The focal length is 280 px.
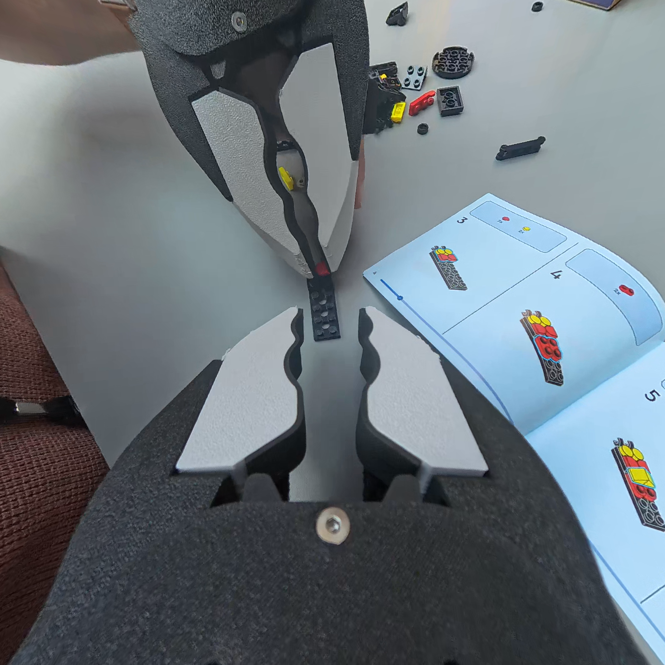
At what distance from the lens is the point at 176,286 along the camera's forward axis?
193 millimetres

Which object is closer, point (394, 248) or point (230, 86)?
point (230, 86)

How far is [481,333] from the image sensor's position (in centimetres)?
13.8

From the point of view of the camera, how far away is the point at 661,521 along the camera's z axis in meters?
0.122

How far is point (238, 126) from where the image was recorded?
12.4 centimetres

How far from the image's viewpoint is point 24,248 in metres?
0.221

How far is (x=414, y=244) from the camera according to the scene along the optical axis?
180mm

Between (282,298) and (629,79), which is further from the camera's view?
(629,79)

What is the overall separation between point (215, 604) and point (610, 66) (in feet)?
1.205

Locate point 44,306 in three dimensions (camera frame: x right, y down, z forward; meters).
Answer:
(-0.207, -0.019, 0.200)

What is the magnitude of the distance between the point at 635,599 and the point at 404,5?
16.71 inches

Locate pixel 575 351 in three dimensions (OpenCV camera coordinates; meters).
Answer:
(0.113, 0.009, 0.130)

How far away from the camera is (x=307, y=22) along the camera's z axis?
107mm

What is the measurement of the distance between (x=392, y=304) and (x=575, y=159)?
16.4cm

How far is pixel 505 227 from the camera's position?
0.553 ft

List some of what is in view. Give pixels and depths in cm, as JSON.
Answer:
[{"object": "plate", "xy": [324, 313], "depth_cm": 17.2}]
